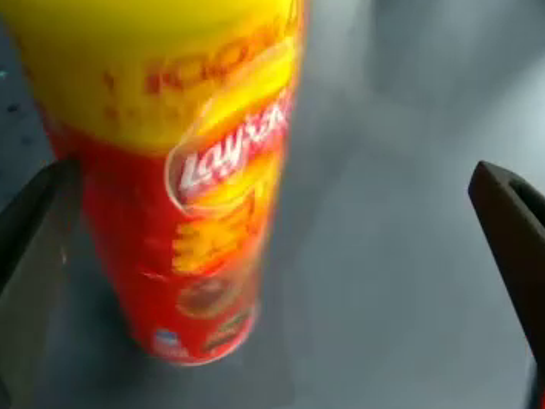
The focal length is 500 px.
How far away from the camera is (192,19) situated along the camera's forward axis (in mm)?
87

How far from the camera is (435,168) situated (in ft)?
1.100

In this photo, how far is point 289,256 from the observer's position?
0.294m

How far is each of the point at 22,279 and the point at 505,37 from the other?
0.426m

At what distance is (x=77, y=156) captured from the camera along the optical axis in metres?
0.124

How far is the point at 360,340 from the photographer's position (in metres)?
0.268

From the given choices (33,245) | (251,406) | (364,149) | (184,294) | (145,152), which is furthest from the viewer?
(364,149)

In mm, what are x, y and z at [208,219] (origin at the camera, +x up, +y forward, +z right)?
(-4, 143, -18)

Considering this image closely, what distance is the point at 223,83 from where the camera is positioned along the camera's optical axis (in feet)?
0.344

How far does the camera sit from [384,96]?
37.1cm

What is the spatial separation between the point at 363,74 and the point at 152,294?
265 millimetres

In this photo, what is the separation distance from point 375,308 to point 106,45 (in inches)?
8.87

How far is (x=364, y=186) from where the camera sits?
0.325 meters

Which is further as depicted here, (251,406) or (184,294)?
(251,406)

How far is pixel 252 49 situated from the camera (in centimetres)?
10.2

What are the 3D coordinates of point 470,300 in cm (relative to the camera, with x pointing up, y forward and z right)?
(-5.2, 28.3, 10.8)

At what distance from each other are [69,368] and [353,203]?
18.6 cm

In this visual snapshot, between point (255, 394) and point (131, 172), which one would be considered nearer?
point (131, 172)

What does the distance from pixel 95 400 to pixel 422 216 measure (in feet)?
0.692

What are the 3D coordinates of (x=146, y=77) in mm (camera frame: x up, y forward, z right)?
(24, 95, -24)

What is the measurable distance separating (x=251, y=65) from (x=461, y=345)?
219mm

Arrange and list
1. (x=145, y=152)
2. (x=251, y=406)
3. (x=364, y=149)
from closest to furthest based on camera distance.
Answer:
(x=145, y=152) → (x=251, y=406) → (x=364, y=149)

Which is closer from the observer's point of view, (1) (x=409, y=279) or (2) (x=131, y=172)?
(2) (x=131, y=172)
